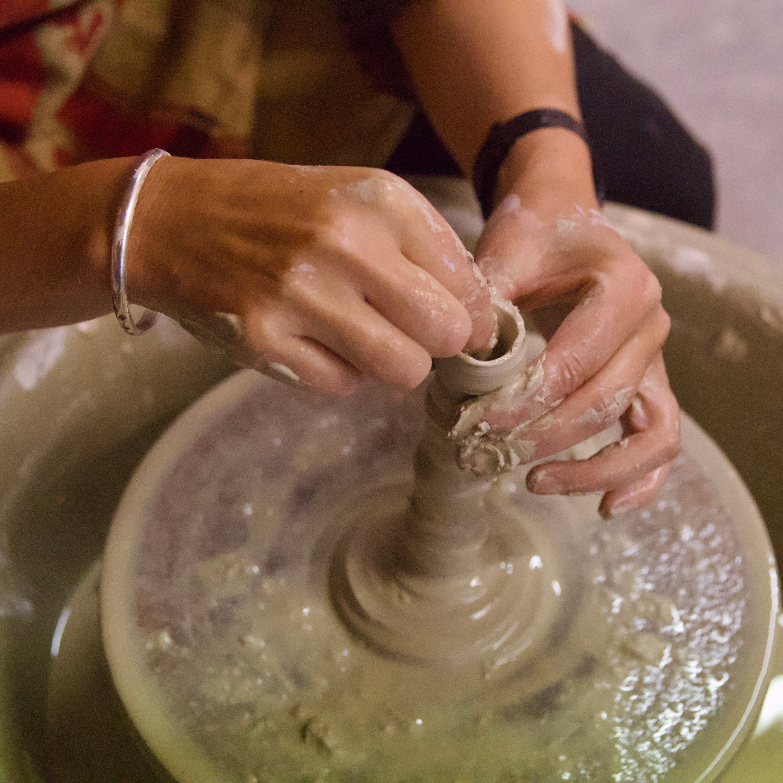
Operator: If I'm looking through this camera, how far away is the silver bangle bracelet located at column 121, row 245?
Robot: 0.364 metres.
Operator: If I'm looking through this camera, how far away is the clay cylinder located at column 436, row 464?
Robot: 0.442 metres.
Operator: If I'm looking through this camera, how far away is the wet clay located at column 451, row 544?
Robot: 0.476 metres.
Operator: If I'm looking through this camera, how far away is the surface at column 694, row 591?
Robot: 0.512 metres.
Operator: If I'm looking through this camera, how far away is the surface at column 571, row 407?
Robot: 0.429 metres.
